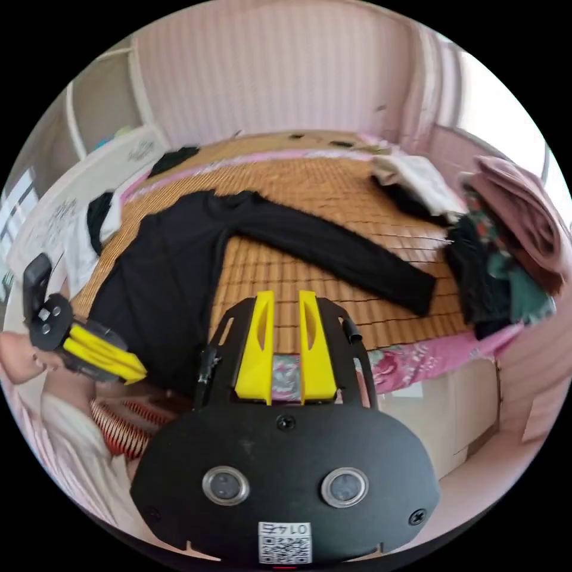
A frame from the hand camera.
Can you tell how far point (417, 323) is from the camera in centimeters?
24.7 centimetres
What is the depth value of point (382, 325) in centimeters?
25.3 centimetres
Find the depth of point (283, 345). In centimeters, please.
25.3 centimetres
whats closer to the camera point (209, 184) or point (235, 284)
point (235, 284)
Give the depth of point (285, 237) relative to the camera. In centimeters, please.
34.4 centimetres
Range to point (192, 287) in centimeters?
31.3 centimetres
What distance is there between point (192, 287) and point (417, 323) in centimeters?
44.5 centimetres
